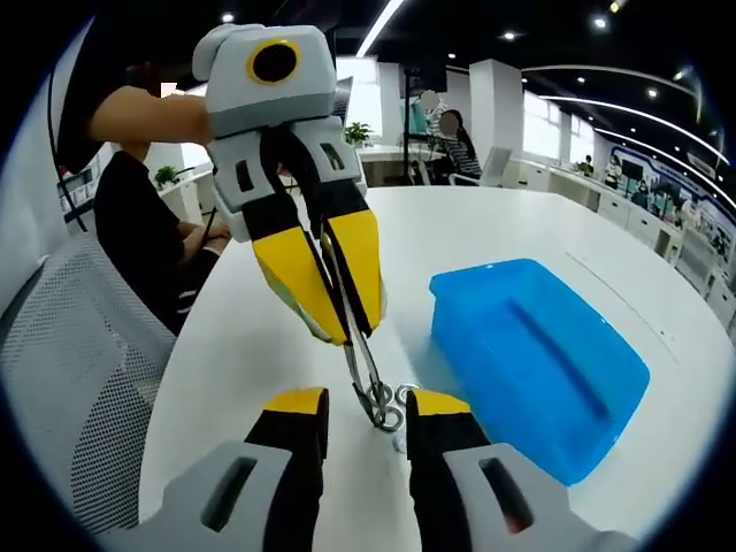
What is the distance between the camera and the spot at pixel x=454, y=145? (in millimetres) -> roughly 1846 mm
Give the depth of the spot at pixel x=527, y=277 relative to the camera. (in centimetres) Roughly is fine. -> roughly 20 cm
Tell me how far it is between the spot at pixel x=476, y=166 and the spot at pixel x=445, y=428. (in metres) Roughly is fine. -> roughly 2.31 m
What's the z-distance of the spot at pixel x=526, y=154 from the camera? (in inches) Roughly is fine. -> roughly 141 in
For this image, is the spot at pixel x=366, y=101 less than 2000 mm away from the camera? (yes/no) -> no
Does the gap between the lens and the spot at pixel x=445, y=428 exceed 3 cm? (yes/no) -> yes
